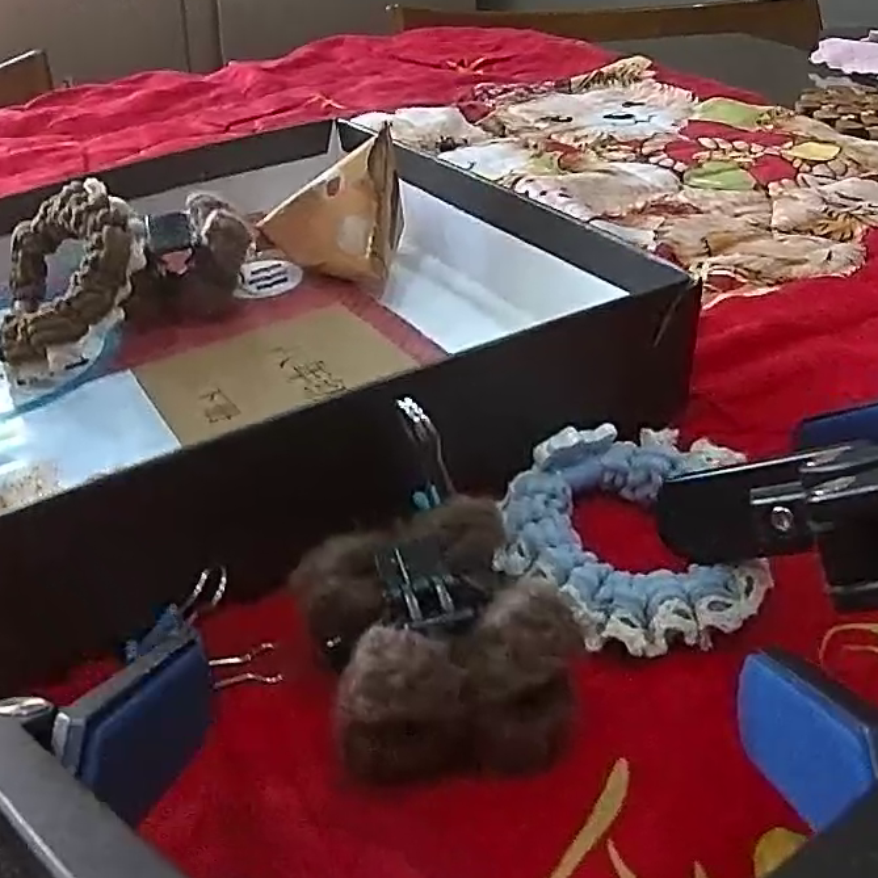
### If the brown furry hair clip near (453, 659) were shoved sideways into the blue crochet scrunchie, which side of the brown furry hair clip would take the hit, left or right, as the camera sees it?
(A) left (B) right
B

### Which is horizontally closer to the image's left edge, the blue crochet scrunchie or the brown furry hair clip?
(A) the blue crochet scrunchie (B) the brown furry hair clip
B

